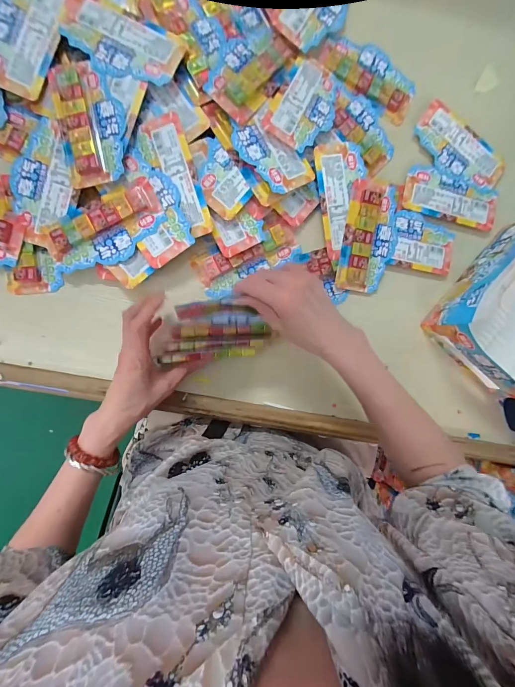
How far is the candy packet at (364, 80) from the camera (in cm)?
44.0
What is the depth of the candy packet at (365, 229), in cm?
43.6
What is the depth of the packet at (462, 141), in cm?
46.6
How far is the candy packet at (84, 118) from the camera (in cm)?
36.5
